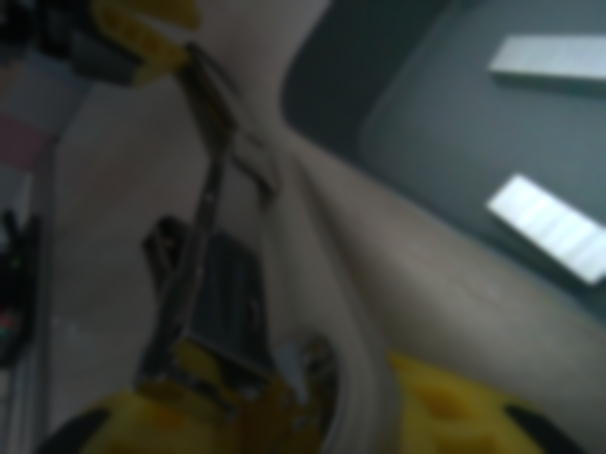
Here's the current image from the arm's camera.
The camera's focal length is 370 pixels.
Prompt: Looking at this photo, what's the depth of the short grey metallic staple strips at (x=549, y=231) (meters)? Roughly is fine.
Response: 0.09

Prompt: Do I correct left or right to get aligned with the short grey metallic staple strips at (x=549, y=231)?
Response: right

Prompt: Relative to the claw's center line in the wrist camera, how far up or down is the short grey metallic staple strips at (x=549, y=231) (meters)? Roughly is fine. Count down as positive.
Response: -0.03

